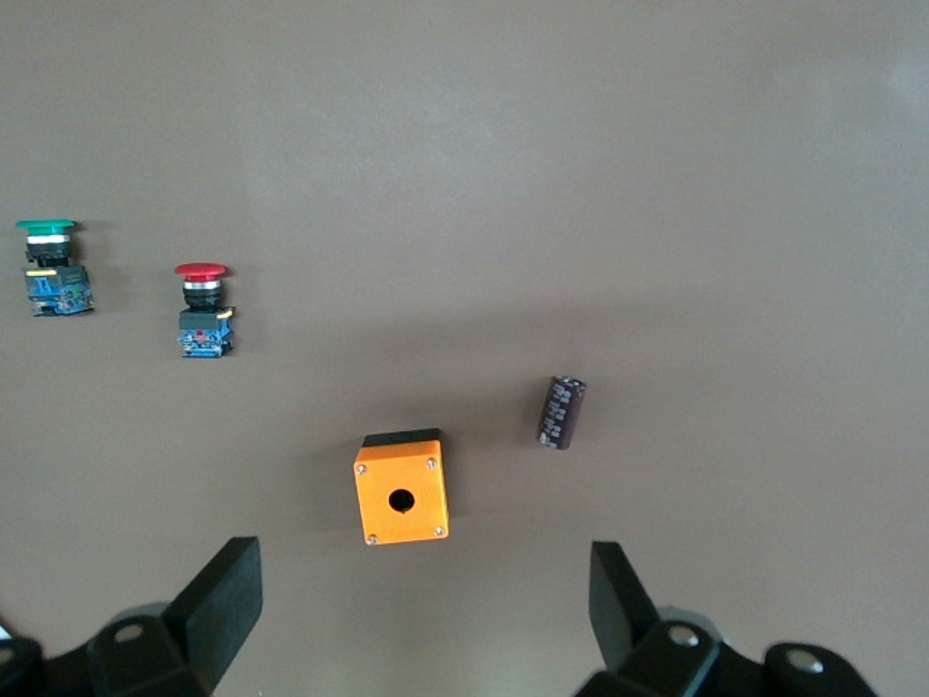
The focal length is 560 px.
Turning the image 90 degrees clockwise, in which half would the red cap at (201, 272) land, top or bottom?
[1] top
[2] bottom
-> [1] top
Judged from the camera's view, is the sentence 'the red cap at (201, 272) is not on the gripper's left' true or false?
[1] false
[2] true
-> [1] false
